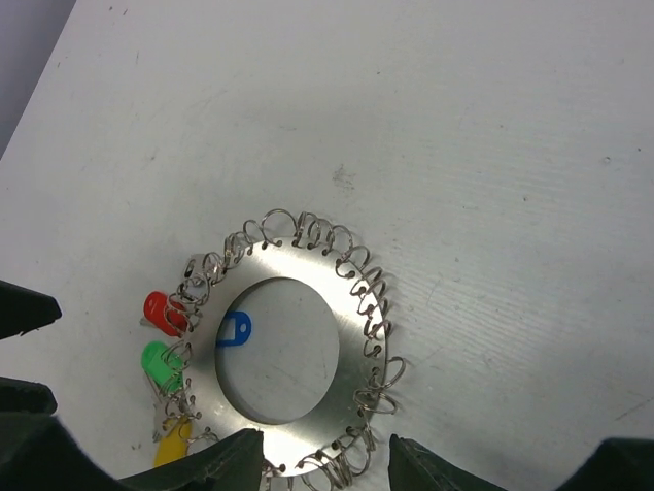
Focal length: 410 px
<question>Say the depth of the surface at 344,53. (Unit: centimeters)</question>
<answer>26.8 cm</answer>
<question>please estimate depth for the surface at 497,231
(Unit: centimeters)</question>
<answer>19.7 cm</answer>
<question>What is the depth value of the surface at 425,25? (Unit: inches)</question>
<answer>9.5 in</answer>
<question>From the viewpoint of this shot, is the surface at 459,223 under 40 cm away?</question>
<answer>yes</answer>
